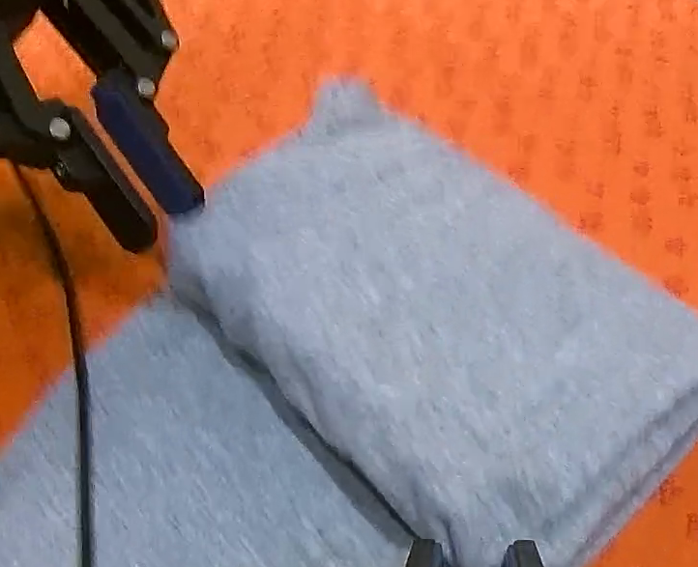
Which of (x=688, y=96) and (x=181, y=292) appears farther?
(x=688, y=96)

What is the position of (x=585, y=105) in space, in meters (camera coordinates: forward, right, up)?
(0.347, 0.117, 0.094)

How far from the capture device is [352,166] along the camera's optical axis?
10.53 inches

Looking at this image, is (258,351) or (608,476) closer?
(608,476)

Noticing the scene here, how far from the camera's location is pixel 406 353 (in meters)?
0.20

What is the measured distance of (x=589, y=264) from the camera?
221 mm

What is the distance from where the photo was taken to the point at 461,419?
180 millimetres

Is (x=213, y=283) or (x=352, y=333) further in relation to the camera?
(x=213, y=283)

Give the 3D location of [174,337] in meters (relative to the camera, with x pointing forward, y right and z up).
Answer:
(0.253, -0.063, -0.018)

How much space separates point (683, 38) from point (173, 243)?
336 mm

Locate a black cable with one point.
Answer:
(83, 412)

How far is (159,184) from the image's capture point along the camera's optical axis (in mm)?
240

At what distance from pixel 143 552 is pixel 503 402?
114mm

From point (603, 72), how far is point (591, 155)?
0.08 metres

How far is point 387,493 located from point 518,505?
0.03m

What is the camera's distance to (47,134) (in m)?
0.21

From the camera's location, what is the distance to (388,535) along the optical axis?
17.4 centimetres

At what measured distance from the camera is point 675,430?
0.594 ft
